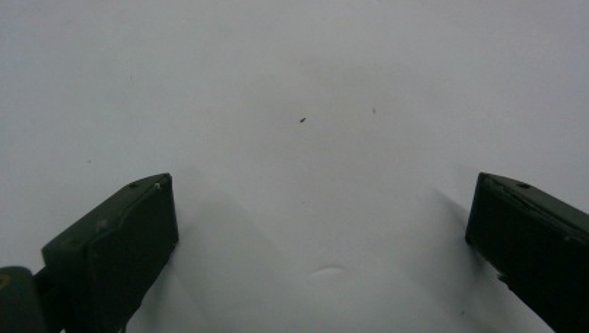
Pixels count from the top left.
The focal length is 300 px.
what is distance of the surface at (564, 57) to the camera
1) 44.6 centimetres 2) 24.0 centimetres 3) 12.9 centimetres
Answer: 3
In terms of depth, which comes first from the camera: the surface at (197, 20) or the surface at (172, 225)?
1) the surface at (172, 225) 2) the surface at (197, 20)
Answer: 1
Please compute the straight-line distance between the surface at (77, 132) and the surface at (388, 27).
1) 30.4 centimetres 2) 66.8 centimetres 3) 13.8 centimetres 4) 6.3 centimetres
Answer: 3
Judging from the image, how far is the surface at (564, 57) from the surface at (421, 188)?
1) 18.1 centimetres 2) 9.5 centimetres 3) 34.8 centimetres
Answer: 2
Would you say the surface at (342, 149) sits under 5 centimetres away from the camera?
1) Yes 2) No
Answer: 2
